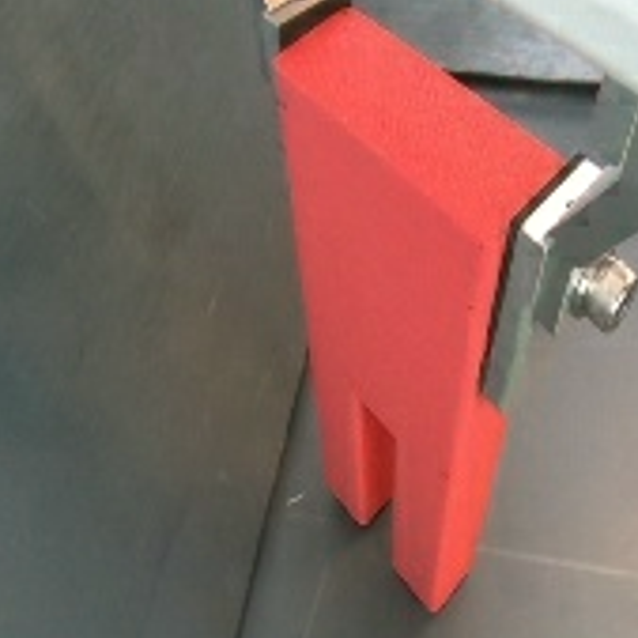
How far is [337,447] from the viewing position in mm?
225

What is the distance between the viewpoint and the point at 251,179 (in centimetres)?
29.3

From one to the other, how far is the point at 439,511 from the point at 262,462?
95 mm

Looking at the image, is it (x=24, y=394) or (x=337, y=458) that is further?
(x=337, y=458)

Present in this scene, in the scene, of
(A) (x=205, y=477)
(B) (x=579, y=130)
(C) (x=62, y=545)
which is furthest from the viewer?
(B) (x=579, y=130)

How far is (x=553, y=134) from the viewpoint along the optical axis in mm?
367

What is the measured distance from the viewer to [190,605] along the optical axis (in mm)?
212

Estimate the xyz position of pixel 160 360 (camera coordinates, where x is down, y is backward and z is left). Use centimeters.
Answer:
(1.2, -23.2, 6.1)

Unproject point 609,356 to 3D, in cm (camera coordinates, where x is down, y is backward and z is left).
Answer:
(1.4, -27.7, -14.2)

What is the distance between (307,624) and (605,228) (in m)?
0.175

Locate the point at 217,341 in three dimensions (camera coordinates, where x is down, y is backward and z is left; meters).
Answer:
(0.008, -0.253, 0.042)

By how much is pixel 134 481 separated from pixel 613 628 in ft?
0.607

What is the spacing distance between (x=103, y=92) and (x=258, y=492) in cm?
13.7

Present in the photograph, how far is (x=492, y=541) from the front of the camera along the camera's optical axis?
23.7 cm

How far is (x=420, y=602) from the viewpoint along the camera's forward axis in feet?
0.746

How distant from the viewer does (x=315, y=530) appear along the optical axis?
0.816ft

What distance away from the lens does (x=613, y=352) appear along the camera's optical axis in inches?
10.96

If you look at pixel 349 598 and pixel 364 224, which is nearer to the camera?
pixel 364 224

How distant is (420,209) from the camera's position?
0.395 feet

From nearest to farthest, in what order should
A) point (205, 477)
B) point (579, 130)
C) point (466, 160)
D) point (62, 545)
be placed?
point (466, 160) < point (62, 545) < point (205, 477) < point (579, 130)

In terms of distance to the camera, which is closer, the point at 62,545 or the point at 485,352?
the point at 485,352

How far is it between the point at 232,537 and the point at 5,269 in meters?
0.106

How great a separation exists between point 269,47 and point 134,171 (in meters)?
0.118
